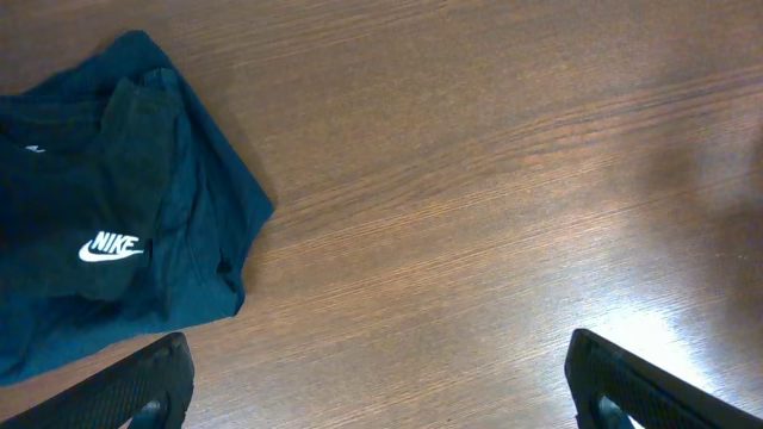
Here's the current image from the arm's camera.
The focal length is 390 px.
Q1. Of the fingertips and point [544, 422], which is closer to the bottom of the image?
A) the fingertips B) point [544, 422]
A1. B

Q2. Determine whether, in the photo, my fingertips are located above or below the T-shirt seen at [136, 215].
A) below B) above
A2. A

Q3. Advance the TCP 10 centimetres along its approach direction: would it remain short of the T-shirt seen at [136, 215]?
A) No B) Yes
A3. B

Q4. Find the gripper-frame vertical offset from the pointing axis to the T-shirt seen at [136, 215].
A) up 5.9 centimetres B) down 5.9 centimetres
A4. B

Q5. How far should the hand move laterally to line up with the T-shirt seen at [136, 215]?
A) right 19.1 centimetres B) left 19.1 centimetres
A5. B

